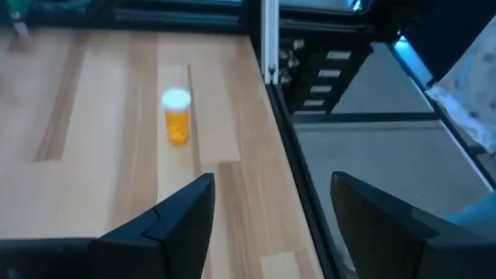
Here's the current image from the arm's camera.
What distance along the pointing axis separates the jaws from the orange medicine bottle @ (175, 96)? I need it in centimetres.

16.2 cm

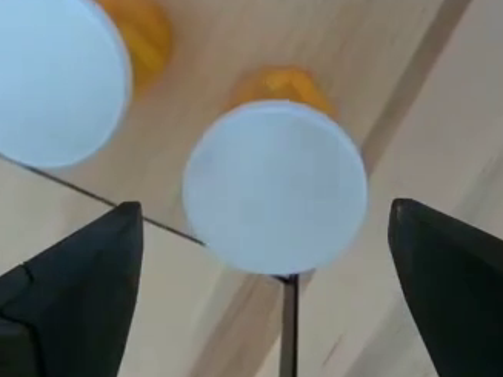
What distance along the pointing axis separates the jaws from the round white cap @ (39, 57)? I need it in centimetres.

2.0 cm

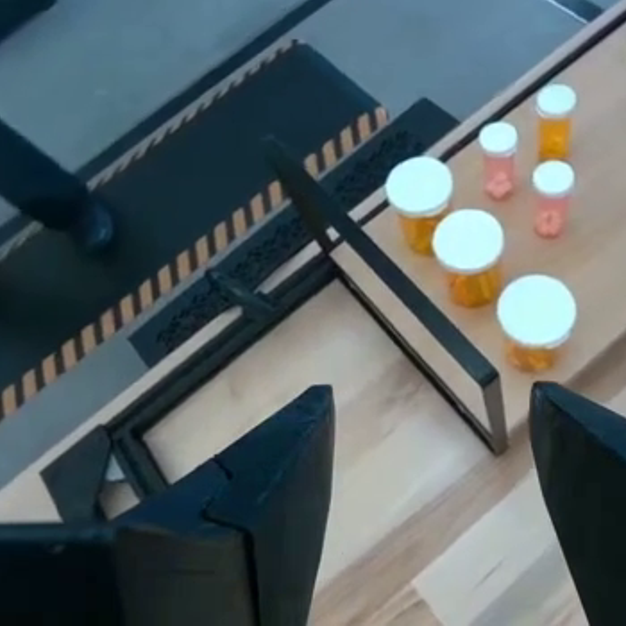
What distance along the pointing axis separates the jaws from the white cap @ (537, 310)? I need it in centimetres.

22.6 cm

